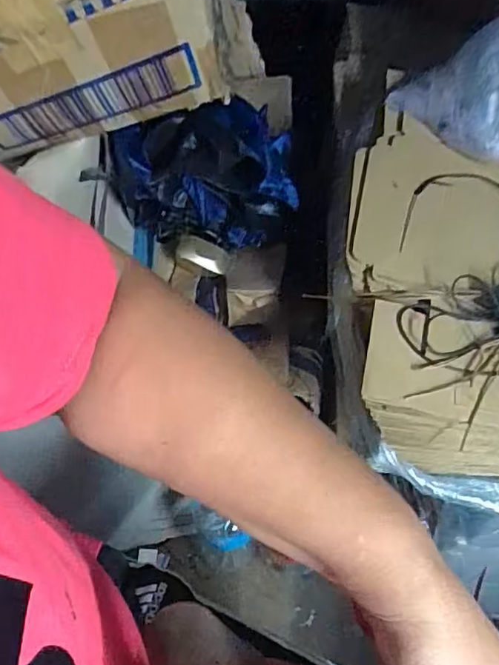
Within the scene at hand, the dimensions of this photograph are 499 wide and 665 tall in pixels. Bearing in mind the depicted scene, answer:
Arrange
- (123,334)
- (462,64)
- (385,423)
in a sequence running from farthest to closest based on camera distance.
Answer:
(462,64) > (385,423) > (123,334)

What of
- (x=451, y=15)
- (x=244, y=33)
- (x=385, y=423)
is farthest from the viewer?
(x=244, y=33)

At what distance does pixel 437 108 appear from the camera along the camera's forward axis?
497mm

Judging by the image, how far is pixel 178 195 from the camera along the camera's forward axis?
53.9 centimetres

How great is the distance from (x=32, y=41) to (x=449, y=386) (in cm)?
33.9

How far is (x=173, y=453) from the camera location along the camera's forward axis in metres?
0.248

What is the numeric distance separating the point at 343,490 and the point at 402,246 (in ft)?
0.816

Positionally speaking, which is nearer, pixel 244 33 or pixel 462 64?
pixel 462 64

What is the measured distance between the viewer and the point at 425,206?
0.464 meters

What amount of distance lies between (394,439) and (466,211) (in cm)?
19.8

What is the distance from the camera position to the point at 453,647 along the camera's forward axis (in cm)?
20.8

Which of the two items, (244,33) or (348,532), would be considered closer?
(348,532)

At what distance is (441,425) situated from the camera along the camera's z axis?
36.8 cm

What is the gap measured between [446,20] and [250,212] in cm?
25.3

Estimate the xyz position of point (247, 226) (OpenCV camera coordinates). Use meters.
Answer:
(-0.003, -0.091, 0.557)

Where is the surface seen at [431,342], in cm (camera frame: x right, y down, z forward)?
(12.4, 1.3, 38.8)

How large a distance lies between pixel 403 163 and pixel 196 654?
1.349ft

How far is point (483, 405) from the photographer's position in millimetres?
365

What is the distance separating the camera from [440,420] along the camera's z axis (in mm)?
367

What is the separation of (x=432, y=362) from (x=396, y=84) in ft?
0.900

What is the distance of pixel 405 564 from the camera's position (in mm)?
220

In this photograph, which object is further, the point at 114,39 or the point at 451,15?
the point at 451,15

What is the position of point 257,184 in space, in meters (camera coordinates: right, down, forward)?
(0.006, -0.121, 0.520)
